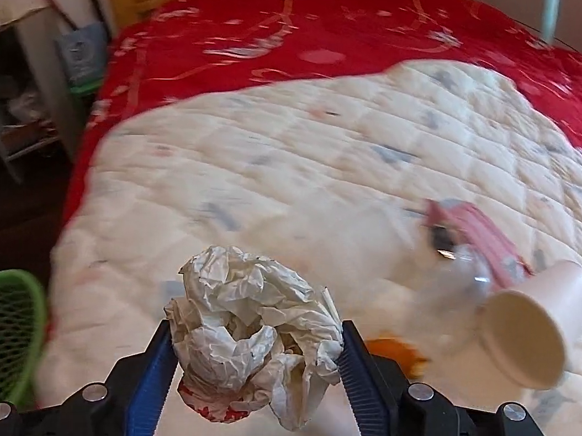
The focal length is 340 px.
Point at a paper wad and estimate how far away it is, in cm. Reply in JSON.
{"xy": [256, 340], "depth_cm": 10.8}
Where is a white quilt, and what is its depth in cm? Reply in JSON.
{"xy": [315, 176], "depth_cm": 34.2}
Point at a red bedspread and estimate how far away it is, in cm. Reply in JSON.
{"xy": [360, 17], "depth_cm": 91.4}
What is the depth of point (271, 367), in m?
0.106
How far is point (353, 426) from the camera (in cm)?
17.8
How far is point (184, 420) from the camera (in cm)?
18.2
